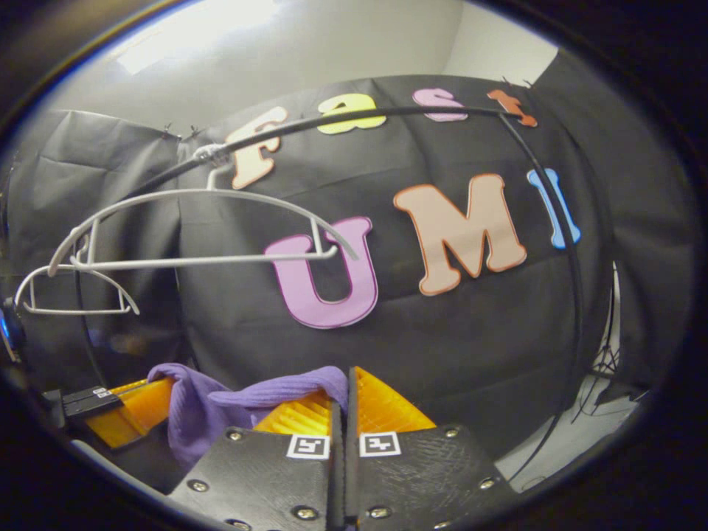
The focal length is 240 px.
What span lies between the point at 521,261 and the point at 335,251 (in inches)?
20.18

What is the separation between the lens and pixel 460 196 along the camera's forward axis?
575 mm

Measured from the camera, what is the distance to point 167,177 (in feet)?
0.792

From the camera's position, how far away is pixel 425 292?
0.554m

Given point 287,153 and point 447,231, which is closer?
point 447,231

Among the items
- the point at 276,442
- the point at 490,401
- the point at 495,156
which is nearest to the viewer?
the point at 276,442

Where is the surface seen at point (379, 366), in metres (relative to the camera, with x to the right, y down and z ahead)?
(0.066, 0.283, 0.535)

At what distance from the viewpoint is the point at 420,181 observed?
59.3 centimetres

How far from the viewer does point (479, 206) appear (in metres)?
0.566

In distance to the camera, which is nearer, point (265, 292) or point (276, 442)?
point (276, 442)

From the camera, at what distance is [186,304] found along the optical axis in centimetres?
58.1

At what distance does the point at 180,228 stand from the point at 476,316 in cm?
91.6

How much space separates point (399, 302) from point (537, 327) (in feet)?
1.416

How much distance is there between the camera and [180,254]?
25.11 inches

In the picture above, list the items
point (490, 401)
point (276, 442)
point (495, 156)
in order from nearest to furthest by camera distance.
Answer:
point (276, 442) < point (490, 401) < point (495, 156)

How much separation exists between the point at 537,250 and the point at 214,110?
5.023 ft

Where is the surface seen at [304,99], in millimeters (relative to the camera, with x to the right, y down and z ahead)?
(-183, -755, 708)

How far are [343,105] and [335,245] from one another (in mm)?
618

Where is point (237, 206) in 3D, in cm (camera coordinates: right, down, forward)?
(-35.7, -20.9, 64.8)

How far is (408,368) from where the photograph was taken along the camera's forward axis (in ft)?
1.729

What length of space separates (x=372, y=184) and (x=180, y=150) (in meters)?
0.917

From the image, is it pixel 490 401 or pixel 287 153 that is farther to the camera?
pixel 287 153

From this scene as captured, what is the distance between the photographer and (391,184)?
60.0cm
